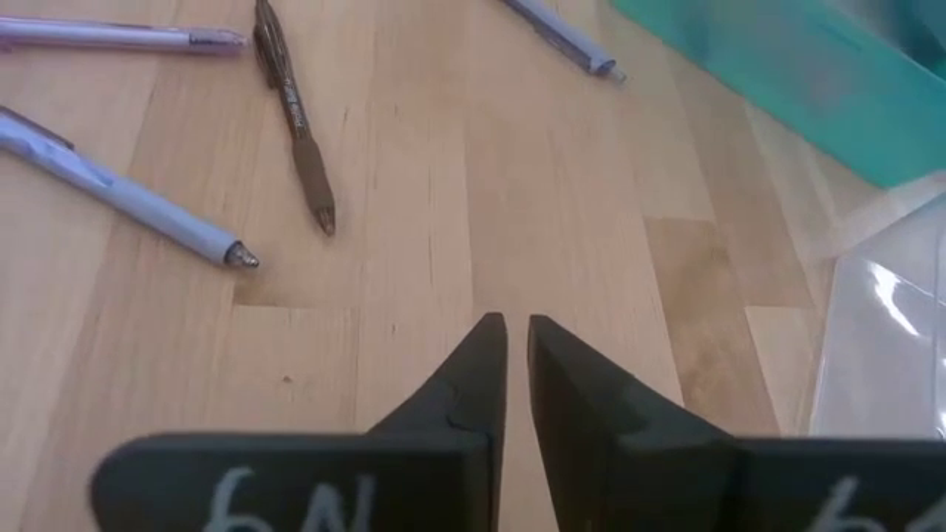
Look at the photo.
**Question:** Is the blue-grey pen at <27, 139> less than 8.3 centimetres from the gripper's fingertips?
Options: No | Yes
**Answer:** No

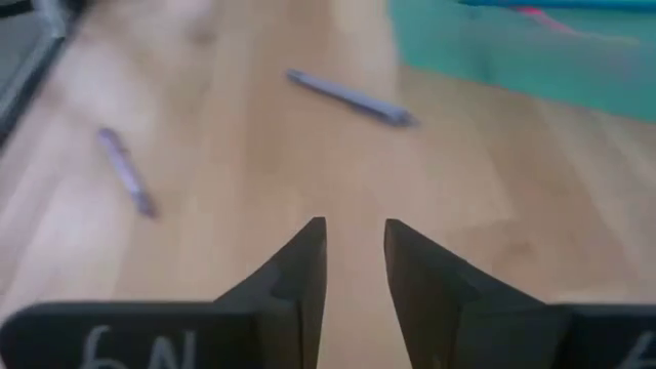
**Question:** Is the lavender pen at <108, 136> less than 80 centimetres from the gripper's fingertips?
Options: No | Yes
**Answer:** Yes

